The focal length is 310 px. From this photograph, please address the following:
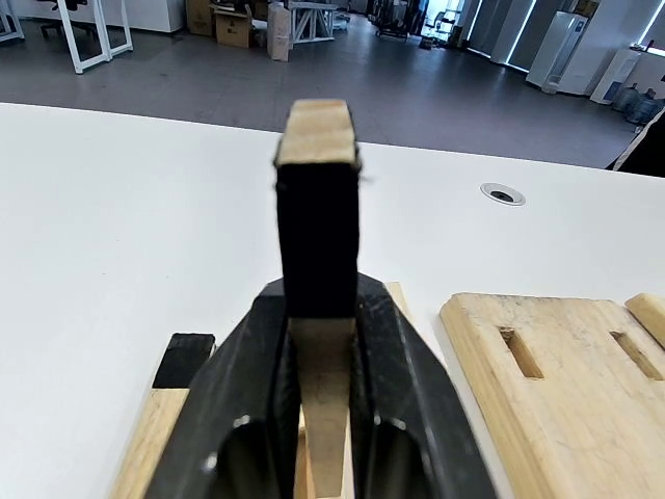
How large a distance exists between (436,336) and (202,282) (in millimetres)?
180

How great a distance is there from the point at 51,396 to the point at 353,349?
0.189m

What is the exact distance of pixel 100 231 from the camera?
0.863ft

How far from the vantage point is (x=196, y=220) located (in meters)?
0.291

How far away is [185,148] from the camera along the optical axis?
39.3 cm

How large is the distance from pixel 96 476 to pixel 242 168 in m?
0.316

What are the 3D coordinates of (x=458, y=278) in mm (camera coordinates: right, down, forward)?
(116, 11, 287)

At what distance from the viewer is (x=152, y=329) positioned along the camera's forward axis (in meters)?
0.204

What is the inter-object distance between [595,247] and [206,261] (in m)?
0.419

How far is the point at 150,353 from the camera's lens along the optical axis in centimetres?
19.1

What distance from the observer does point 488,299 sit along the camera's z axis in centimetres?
22.8

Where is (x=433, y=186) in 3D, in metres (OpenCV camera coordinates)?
(0.136, -0.106, 0.419)

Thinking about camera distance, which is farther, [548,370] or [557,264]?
[557,264]

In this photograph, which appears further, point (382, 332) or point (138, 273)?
point (138, 273)

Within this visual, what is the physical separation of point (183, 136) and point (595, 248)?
521 millimetres

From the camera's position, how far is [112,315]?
20.7 cm

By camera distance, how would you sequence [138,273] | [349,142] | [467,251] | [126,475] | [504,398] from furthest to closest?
[467,251]
[138,273]
[504,398]
[126,475]
[349,142]

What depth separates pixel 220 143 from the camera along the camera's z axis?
1.362 feet

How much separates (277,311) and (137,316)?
0.586ft

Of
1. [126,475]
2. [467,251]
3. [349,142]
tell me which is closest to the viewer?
[349,142]

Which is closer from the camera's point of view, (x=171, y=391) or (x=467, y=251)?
(x=171, y=391)

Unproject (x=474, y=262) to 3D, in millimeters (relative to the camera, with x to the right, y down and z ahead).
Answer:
(139, -3, 307)

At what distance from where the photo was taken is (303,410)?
0.081 meters
